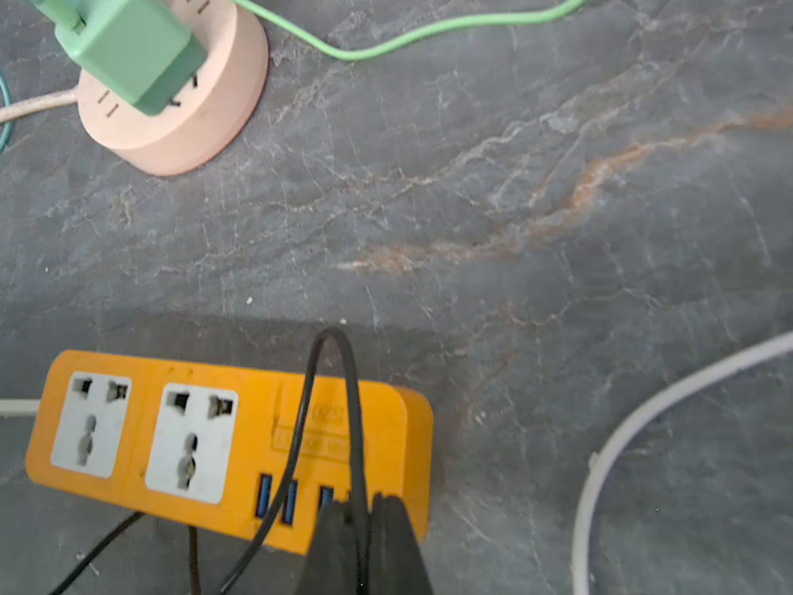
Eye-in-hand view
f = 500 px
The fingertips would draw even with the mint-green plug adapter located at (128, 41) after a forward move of 0.16 m.
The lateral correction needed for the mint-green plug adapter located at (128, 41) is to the left.
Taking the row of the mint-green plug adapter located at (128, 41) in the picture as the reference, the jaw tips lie below it.
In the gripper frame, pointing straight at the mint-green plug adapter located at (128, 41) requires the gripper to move up.
